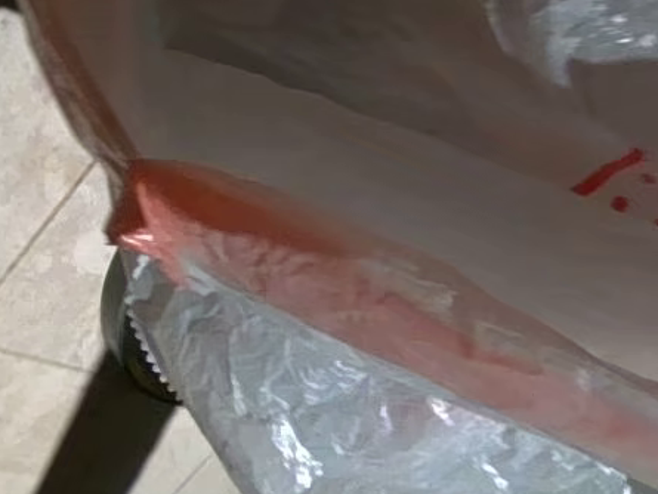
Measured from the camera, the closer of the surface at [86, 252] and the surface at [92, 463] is the surface at [86, 252].
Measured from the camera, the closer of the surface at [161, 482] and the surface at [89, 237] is the surface at [89, 237].
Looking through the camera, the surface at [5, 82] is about 47.1 cm away.
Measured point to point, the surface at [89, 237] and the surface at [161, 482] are 30.1 cm apart.
